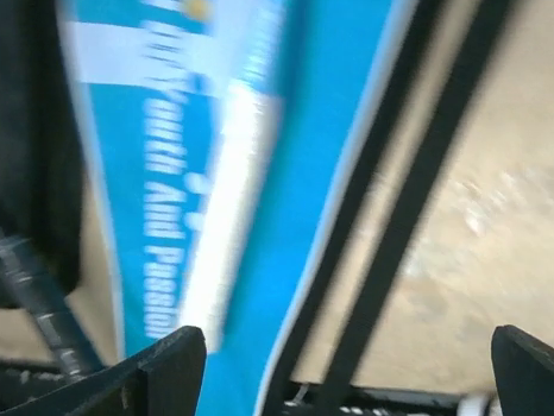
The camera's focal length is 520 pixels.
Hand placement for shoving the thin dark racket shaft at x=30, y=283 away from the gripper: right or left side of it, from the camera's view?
Right.

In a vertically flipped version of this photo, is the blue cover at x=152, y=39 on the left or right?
Left.

